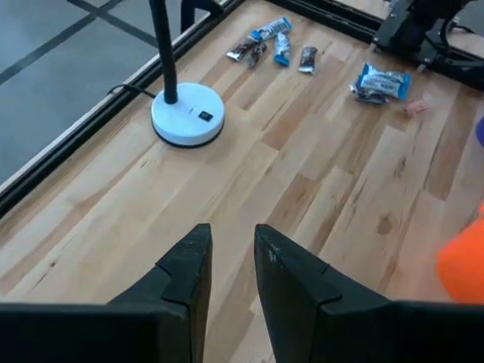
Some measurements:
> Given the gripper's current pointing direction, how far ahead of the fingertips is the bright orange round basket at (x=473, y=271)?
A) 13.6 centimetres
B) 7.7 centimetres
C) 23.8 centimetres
C
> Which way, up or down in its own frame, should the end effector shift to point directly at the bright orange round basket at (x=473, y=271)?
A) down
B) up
A
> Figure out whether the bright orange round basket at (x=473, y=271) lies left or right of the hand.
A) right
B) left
A
